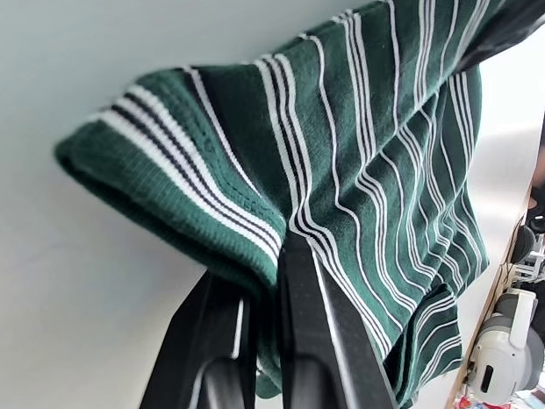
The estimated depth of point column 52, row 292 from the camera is 7 cm.
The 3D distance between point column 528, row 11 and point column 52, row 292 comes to 23 cm.
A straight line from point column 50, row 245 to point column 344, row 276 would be 10 cm long.
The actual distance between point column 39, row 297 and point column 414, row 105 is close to 15 cm.
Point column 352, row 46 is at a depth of 9 cm.
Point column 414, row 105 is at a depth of 12 cm.
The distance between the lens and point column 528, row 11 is 13 cm.
